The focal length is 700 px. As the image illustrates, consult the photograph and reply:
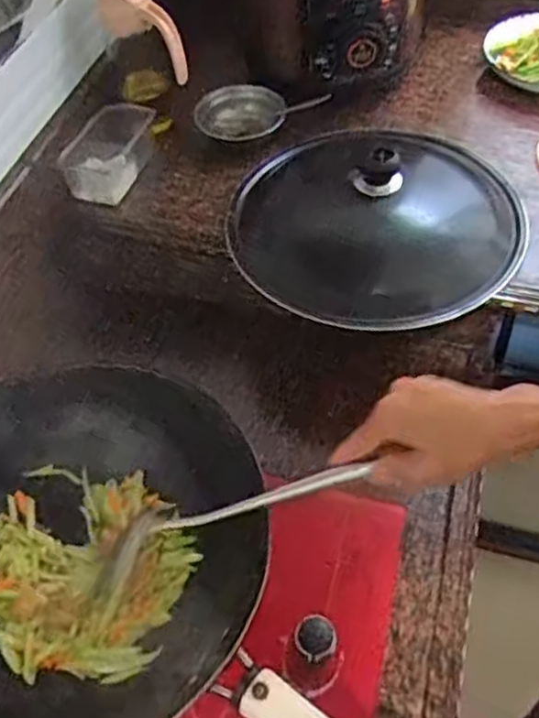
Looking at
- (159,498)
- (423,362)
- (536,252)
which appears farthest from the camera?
(423,362)

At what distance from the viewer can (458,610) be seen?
70.7cm

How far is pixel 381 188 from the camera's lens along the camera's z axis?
0.785m

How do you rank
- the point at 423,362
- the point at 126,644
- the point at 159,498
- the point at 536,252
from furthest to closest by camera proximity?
the point at 423,362 > the point at 536,252 > the point at 159,498 > the point at 126,644

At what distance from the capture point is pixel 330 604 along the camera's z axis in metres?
0.708

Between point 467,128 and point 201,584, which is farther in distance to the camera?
point 467,128

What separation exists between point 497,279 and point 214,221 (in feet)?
1.109

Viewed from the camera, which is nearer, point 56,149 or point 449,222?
point 449,222

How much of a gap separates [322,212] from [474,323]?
0.742 feet

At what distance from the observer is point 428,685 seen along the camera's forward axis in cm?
66.8

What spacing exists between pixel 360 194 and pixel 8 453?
46.8cm

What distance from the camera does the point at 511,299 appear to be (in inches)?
29.70

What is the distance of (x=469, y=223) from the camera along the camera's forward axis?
819mm

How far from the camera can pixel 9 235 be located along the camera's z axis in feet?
2.585

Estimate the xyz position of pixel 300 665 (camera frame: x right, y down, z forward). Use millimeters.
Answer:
(29, 284, 682)

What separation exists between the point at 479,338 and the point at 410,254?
5.30 inches

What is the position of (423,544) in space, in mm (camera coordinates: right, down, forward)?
(160, 190, 745)

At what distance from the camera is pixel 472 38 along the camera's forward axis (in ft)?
3.266

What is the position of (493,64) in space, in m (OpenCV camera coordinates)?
(0.315, -0.415, 0.959)

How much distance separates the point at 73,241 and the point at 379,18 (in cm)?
46.7

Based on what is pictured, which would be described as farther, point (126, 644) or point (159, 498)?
point (159, 498)

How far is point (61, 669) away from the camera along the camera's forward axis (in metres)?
0.618

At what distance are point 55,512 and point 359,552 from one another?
30.9 cm
